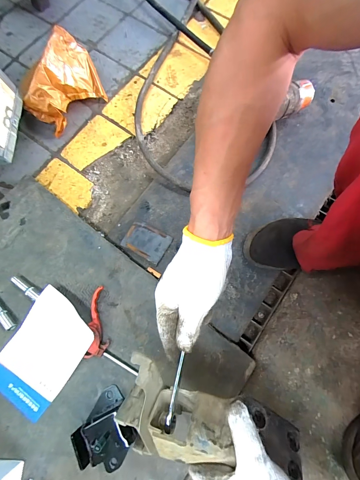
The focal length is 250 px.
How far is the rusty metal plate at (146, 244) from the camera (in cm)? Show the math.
Opposite edges: (128, 230), (165, 252)
Real size ≈ 9.7 cm
Apparent size = √((165 − 128)² + (252 − 230)²) = 43 px
Depth = focal length × real size / apparent size = 250 × 9.7 / 43 = 56.4 cm
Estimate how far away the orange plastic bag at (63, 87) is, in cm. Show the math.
Opposite edges: (45, 46), (107, 101)
Real size ≈ 19.3 cm
Apparent size = √((107 − 45)² + (101 − 46)²) = 83 px
Depth = focal length × real size / apparent size = 250 × 19.3 / 83 = 58.1 cm
